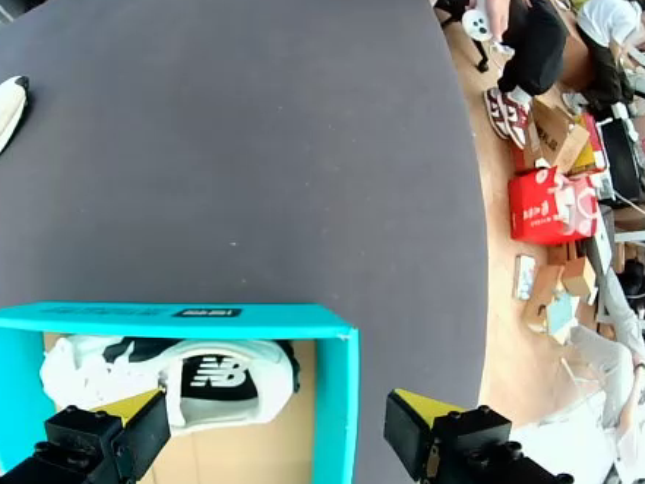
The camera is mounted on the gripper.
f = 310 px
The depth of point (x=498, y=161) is 1304 mm.
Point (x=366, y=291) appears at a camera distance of 345 mm.
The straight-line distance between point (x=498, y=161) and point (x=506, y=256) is 453 mm.
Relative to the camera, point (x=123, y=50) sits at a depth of 323 mm.
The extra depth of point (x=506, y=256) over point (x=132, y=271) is 955 mm.
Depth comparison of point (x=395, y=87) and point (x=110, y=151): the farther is point (x=395, y=87).
